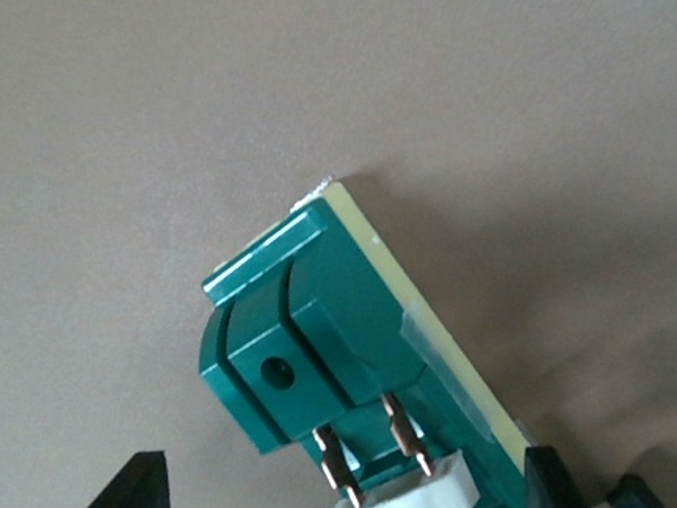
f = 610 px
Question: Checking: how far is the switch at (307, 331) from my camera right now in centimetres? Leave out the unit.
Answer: 13.9

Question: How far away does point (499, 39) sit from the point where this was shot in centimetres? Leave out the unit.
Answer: 14.8

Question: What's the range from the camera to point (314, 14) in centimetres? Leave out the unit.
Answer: 16.3

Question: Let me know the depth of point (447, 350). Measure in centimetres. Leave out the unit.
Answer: 16.8

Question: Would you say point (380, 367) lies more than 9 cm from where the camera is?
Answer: Yep

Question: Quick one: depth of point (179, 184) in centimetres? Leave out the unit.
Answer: 19.4

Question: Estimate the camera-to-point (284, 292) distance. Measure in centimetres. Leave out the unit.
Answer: 14.9

